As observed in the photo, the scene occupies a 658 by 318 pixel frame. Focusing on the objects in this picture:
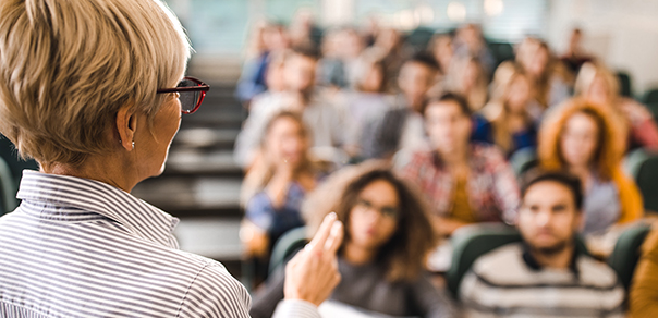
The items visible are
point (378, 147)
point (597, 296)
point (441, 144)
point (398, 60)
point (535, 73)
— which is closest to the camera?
point (597, 296)

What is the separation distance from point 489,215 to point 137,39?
2.08 metres

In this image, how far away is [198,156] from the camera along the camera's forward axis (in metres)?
3.80

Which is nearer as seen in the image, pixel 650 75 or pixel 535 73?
pixel 535 73

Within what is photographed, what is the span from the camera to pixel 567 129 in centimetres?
238

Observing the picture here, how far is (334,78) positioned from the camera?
15.3 ft

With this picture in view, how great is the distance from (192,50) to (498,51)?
6.06 m

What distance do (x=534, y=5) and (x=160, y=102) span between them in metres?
8.00

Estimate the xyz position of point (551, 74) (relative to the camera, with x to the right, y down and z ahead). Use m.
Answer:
(1.79, -0.68, 4.00)

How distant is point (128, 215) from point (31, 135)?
0.40 feet

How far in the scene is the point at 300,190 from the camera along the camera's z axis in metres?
2.11

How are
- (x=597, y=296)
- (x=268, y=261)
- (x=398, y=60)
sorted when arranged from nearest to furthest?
(x=597, y=296) → (x=268, y=261) → (x=398, y=60)

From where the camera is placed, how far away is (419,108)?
312cm

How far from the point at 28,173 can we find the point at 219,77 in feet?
20.1

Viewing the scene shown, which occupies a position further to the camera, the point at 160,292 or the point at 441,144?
the point at 441,144

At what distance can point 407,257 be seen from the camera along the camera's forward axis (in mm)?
1544

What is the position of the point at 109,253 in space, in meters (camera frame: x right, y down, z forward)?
(-0.21, 0.09, 0.48)

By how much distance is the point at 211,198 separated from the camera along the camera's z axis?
315cm

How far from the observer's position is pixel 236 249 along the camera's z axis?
2.59 m

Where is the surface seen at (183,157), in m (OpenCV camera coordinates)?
(-1.09, -0.01, 3.70)

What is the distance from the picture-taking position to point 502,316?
1597 mm

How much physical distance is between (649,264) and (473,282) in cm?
60

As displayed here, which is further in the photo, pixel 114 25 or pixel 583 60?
pixel 583 60
